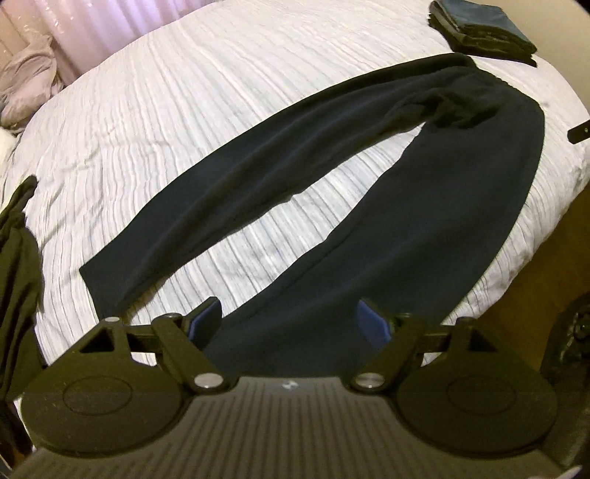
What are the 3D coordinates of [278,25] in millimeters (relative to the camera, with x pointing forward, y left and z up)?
(621, 37, 626)

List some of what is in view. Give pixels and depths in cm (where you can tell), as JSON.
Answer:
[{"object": "white striped bed", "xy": [192, 110], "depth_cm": 48.1}, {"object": "dark green garment", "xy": [18, 276]}]

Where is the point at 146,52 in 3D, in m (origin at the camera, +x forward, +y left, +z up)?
(0.700, 0.508, 0.663)

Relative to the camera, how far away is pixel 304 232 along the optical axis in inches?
12.90

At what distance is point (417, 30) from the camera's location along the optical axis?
552mm

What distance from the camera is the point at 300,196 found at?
35.0 cm

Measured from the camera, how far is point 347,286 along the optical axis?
29.1 centimetres

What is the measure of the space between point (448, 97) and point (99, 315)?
0.64 meters

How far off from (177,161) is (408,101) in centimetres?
39.1

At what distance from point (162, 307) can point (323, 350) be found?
200mm

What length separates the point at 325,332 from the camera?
0.902 ft

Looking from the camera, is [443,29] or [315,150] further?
[443,29]

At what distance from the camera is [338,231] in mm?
320

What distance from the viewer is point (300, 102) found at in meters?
0.43

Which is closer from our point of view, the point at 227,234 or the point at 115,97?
the point at 227,234

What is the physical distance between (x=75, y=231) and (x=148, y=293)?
9.08 inches

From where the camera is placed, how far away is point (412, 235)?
30.6cm

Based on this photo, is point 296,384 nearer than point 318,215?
Yes
